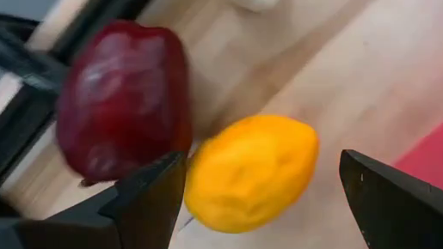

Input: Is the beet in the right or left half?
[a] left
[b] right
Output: a
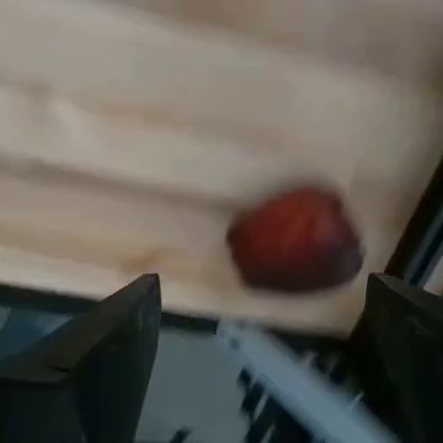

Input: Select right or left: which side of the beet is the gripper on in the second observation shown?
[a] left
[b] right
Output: a
